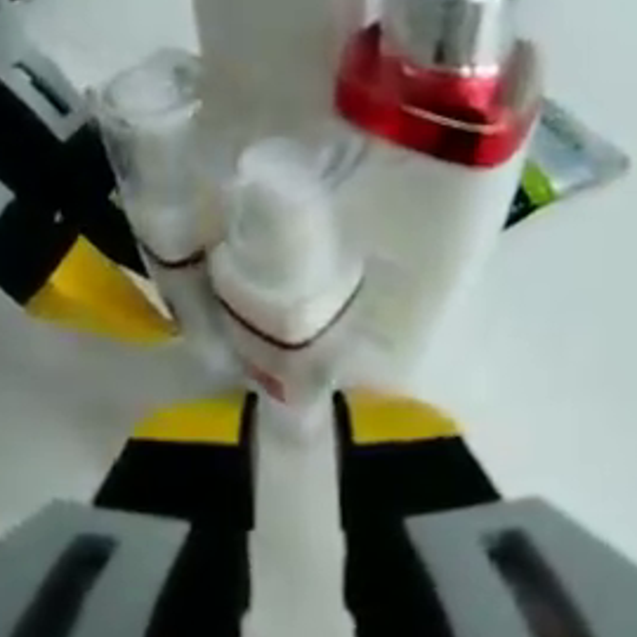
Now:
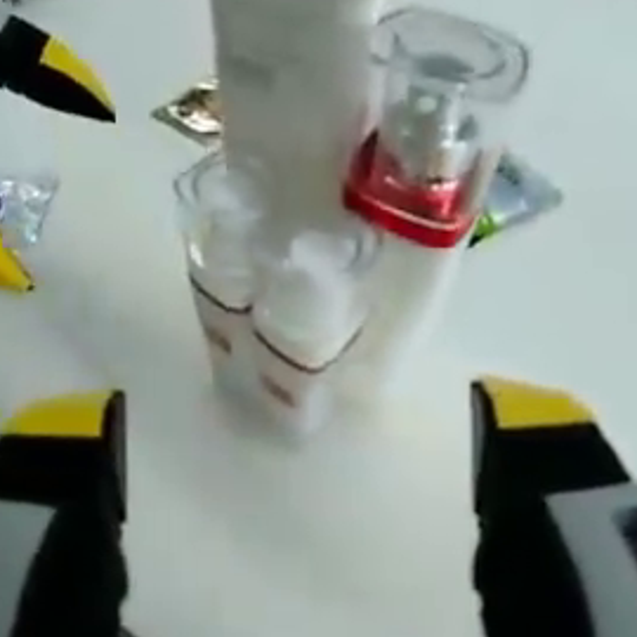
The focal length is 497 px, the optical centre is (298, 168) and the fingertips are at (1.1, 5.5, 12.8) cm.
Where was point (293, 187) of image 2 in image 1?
[275, 104]
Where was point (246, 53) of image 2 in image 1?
out of view
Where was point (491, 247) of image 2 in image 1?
[548, 217]
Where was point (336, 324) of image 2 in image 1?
[318, 280]
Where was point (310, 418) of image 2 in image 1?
[305, 415]
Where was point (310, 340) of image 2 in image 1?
[284, 304]
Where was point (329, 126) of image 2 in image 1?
[315, 12]
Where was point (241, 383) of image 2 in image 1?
[209, 367]
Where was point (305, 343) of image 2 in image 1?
[278, 308]
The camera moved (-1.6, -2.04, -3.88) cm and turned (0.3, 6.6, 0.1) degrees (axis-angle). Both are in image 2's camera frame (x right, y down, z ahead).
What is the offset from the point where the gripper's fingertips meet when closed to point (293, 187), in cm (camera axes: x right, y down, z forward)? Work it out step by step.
In image 1: (275, 104)
Lens distortion: small
Corrected for the turn = (275, 104) rotated by (-0.3, -6.6, -0.1) degrees = (217, 106)
Parallax in y = 106 - 187 = -81 px
Pixels from centre = 106 - 168 = -62 px
Depth = (focal length * move down - pixels from centre * move ahead) / parallax = (497 * (-2.04) - (-62) * (-3.88)) / (-81) = (-1013.88 - 240.56) / (-81) = -1254.44 / (-81) = 15.5 cm
Right of the camera = (x - centre x) * depth / focal length = (293 - 298) * 15.5 / 497 = -0.2 cm
Down from the camera = (y - centre y) * depth / focal length = (187 - 168) * 15.5 / 497 = 0.6 cm
From the fingertips = (right, down, depth) - fingertips = (-0.2, 0.6, 15.5) - (1.1, 5.5, 12.8) = (-1.3, -4.9, 2.7) cm
If I closed now, would that point be between the fingertips? no
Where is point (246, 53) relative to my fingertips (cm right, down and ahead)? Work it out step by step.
In image 1: out of view, so can't triangulate
Depth ~ 14.0 cm
Right of the camera = (x - centre x) * depth / focal length = (246 - 298) * 14.0 / 497 = -1.5 cm
Down from the camera = (y - centre y) * depth / focal length = (53 - 168) * 14.0 / 497 = -3.2 cm
From the fingertips = (right, down, depth) - fingertips = (-1.5, -3.2, 14.0) - (1.1, 5.5, 12.8) = (-2.6, -8.7, 1.2) cm
If I closed now, would that point be between the fingertips? no
